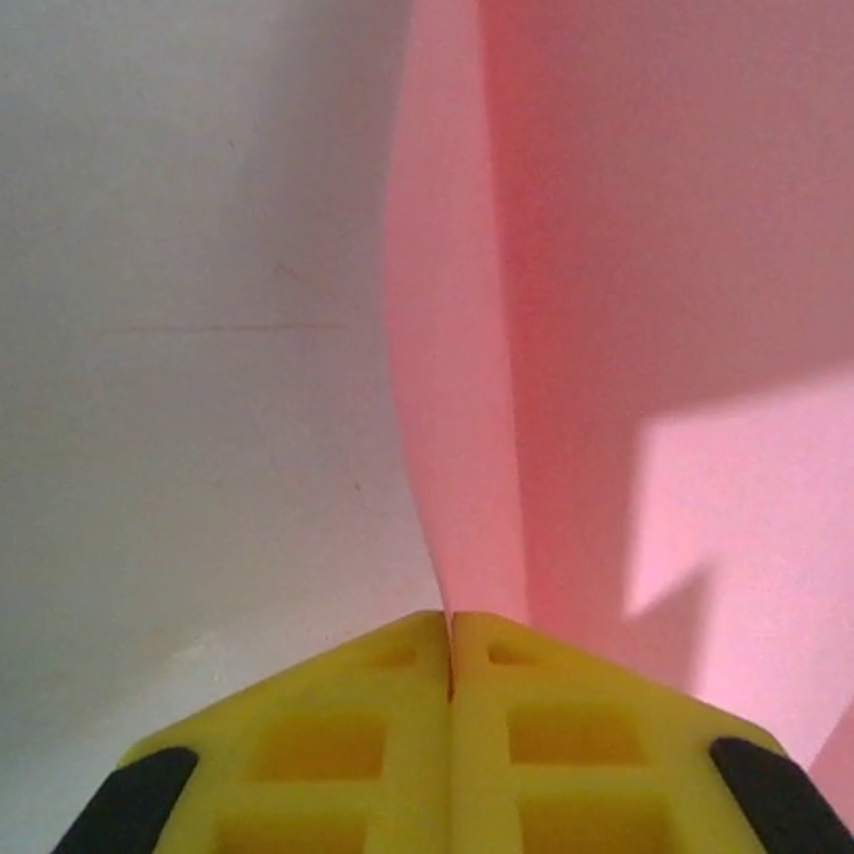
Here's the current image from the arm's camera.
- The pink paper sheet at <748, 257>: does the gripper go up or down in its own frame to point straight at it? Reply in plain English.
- It's up in the gripper's frame.
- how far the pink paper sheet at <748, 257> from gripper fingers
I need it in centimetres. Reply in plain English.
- Distance from the fingertips to the pink paper sheet at <748, 257>: 8.2 cm.
